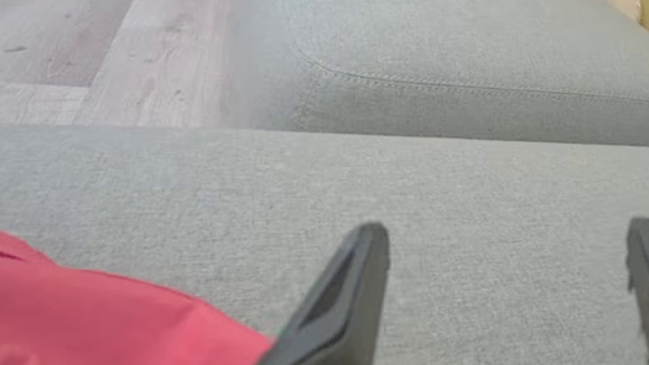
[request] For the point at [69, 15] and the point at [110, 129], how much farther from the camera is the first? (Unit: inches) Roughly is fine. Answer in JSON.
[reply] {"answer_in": 43}
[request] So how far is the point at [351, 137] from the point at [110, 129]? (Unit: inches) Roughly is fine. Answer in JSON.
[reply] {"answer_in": 5}
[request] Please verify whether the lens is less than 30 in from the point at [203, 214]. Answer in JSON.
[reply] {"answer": true}
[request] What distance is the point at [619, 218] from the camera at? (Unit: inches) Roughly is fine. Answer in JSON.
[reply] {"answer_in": 12}
